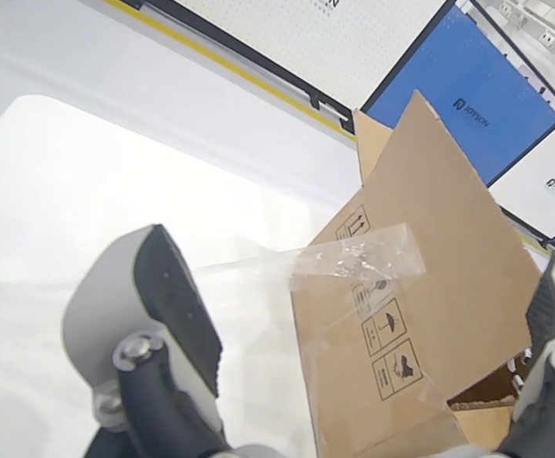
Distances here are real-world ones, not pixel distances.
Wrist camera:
Straight-line distance, the spot at pixel (546, 206) to the spot at pixel (100, 61)? Reply in plain English.
=> The distance of the spot at pixel (546, 206) from the spot at pixel (100, 61) is about 3.73 m.
Check which of the spot at pixel (490, 26) and the spot at pixel (546, 206) is farther from the camera. Reply in plain English.
=> Of the spot at pixel (490, 26) and the spot at pixel (546, 206), the camera is farther from the spot at pixel (546, 206).
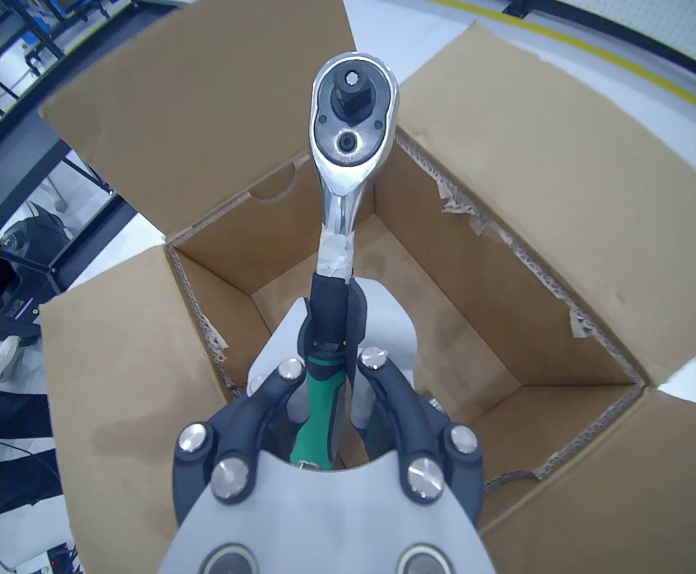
Straight-line distance, the spot at pixel (96, 123) to the spot at pixel (179, 463)? Reply in plain English.
=> The distance of the spot at pixel (96, 123) from the spot at pixel (179, 463) is about 0.22 m.
Check which of the ratchet wrench at (350, 125) and the spot at pixel (484, 320) is farther from the camera. Reply in plain English.
=> Of the ratchet wrench at (350, 125) and the spot at pixel (484, 320), the camera is farther from the spot at pixel (484, 320).
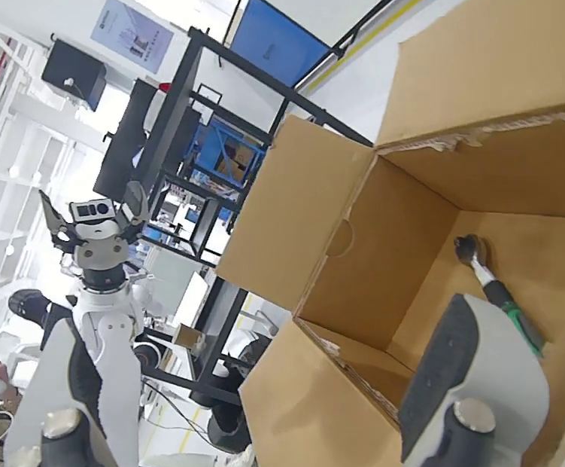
Straight-line distance, the spot at pixel (411, 355) to the box at (481, 186)? Reply in plain English.
=> The distance of the spot at pixel (411, 355) from the box at (481, 186) is about 0.22 m.
Check which of the box at (481, 186) and the spot at pixel (73, 388) is farther from the camera. Reply in plain English.
=> Of the box at (481, 186) and the spot at pixel (73, 388), the camera is farther from the box at (481, 186).
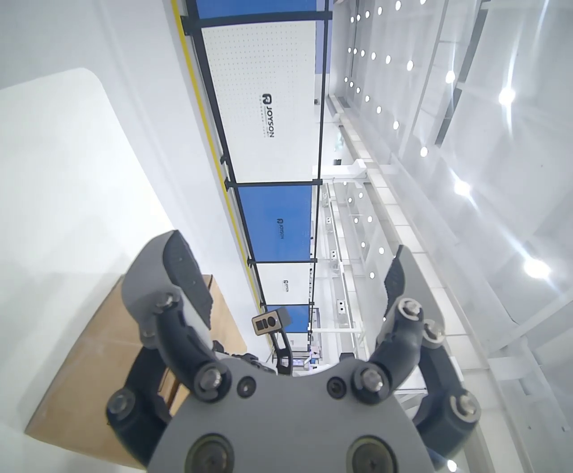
Straight-line distance, the box at (90, 350) to the spot at pixel (481, 120)? Reply in plain English.
=> The distance of the box at (90, 350) from the spot at pixel (481, 120) is about 6.97 m.
Check which of the box at (90, 350) and the spot at pixel (318, 132) is farther from the camera. Reply in plain English.
=> Of the box at (90, 350) and the spot at pixel (318, 132), the camera is farther from the spot at pixel (318, 132).
